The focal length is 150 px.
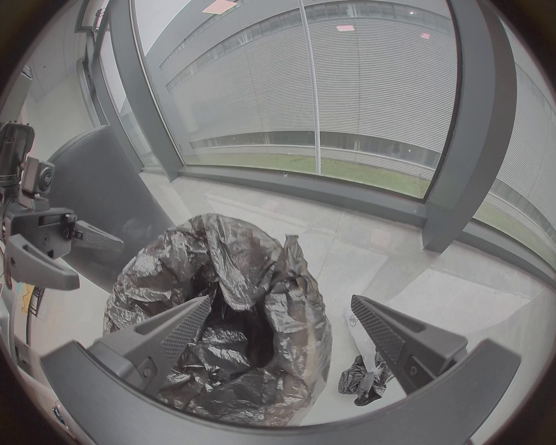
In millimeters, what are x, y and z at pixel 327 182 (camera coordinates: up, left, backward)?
(148, -178, -516)

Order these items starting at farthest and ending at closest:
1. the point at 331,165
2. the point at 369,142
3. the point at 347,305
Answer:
the point at 331,165
the point at 369,142
the point at 347,305

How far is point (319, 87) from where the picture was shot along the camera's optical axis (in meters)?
0.329

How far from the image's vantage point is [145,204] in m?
0.313

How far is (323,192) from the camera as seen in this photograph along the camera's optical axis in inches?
19.08

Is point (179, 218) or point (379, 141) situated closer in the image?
point (379, 141)

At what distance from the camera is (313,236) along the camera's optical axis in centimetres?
42.8

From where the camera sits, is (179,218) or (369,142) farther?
(179,218)

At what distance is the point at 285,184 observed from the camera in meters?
0.553

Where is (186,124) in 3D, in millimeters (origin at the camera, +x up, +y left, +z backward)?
(566, 522, -686)

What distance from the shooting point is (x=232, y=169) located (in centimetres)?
73.6

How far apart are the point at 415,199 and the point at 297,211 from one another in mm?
403

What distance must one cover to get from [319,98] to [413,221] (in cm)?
46.0

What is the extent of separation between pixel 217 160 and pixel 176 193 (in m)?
0.337

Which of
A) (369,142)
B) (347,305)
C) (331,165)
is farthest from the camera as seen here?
(331,165)

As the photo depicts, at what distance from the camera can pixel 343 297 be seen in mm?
298

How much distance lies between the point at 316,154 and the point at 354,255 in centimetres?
35.6

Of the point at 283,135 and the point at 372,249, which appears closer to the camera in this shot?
the point at 372,249

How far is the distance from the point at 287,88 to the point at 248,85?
0.152 m

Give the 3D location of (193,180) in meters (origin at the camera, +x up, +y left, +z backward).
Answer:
(0.282, 0.545, -0.880)

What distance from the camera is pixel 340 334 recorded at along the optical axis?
0.809ft

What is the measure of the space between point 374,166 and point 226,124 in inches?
24.33

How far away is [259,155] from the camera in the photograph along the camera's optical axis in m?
0.621
